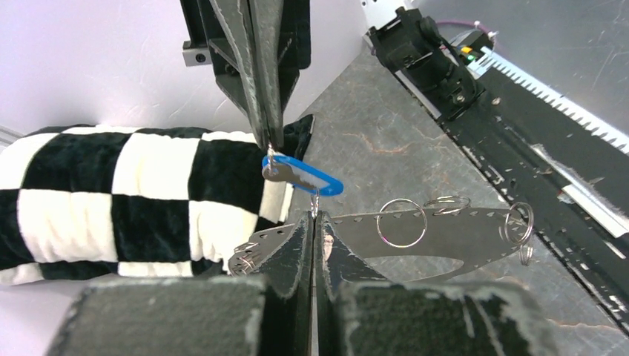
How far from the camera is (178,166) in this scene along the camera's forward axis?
642 millimetres

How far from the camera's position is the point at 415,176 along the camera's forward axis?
508 millimetres

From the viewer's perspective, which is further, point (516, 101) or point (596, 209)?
point (516, 101)

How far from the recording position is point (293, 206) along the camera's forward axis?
700 mm

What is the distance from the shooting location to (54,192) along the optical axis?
57.4cm

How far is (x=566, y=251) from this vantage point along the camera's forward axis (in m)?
0.331

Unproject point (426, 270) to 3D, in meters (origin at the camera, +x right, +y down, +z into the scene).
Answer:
(0.143, 0.123, 0.430)

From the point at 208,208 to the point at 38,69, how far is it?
19.46 inches

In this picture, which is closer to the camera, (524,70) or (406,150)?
(524,70)

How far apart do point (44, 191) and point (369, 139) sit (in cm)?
60.0

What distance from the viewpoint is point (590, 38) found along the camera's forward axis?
0.403 m

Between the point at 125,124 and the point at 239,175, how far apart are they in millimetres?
387

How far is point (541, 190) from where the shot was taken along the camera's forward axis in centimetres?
37.1

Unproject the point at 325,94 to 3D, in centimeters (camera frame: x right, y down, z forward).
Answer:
(1.4, -21.4, 81.2)

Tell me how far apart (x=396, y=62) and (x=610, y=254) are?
0.343m

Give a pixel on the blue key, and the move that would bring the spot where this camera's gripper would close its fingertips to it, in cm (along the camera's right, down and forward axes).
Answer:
(300, 176), offset (-0.7, -2.0, 0.5)

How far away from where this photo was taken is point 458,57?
1.737ft

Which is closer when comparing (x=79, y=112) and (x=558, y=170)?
(x=558, y=170)
